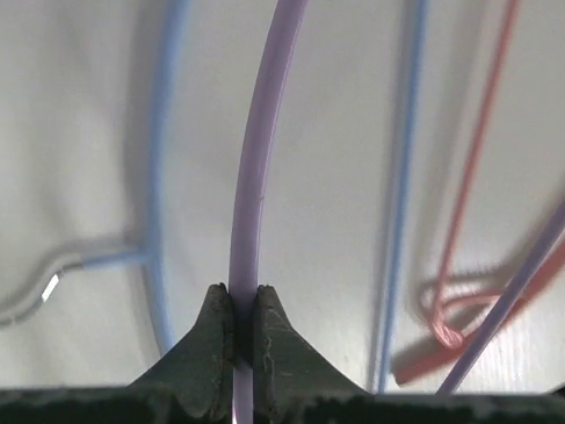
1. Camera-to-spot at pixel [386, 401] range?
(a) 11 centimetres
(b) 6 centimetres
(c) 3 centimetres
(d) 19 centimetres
(c)
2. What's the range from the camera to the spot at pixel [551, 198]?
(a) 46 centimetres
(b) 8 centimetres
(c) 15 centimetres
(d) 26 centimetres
(d)
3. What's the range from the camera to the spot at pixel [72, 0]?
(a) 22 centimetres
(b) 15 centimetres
(b)
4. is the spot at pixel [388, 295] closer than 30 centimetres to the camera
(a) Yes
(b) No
(a)
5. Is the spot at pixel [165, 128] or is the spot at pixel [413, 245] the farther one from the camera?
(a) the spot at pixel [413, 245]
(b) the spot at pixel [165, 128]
(a)
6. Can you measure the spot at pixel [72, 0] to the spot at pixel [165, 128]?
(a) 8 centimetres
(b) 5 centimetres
(b)
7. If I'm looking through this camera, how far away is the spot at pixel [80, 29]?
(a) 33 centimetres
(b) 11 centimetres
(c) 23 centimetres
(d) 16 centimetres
(d)
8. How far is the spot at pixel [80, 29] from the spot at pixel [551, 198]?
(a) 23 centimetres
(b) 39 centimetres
(a)
